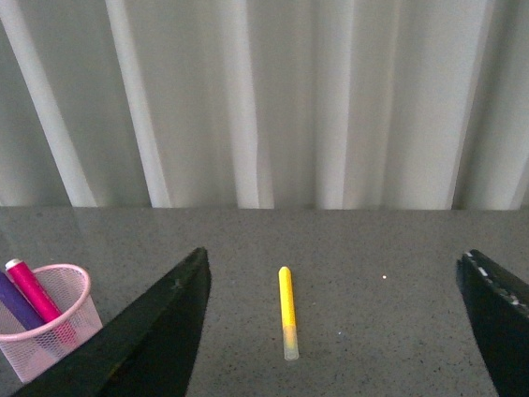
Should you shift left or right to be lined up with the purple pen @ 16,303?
left
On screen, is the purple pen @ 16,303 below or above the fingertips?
below
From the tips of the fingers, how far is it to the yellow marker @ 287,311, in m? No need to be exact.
0.36 metres
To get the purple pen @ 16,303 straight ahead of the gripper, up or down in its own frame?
down
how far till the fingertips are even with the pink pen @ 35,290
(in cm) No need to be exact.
17 centimetres
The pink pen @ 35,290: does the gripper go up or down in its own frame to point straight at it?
down
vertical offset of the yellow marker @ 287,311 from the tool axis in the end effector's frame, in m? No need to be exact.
down 0.28 metres
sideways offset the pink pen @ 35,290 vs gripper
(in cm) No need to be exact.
left 26 centimetres
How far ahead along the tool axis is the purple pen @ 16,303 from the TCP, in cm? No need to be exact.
16 centimetres
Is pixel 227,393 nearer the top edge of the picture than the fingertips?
no
